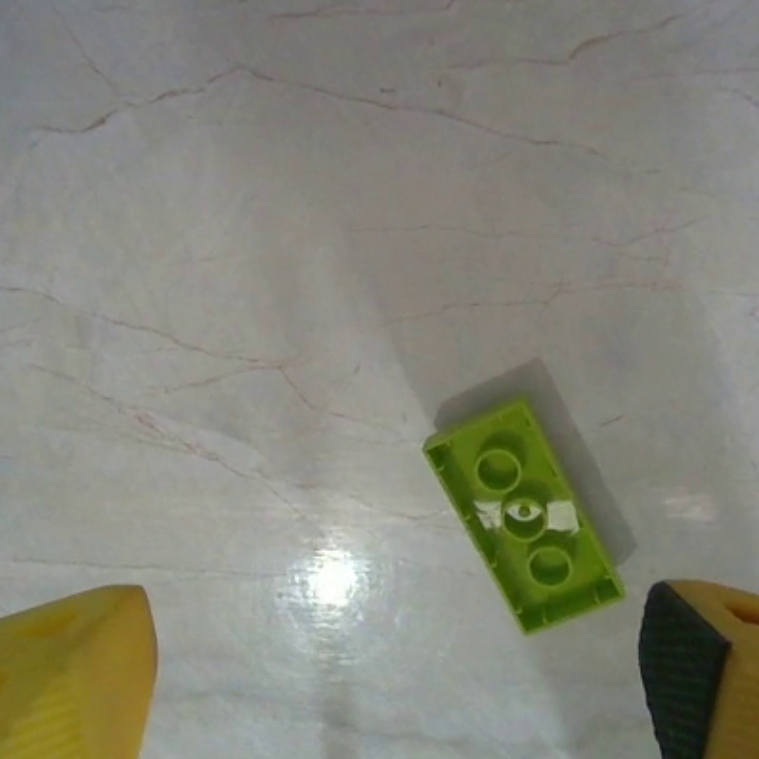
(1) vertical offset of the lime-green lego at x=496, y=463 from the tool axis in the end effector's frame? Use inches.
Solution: Go 2.0 in down.
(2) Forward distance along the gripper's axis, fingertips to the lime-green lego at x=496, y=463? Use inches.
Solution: About 4.2 in.
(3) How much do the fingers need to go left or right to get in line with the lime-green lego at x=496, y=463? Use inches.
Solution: About 1.1 in to the right.
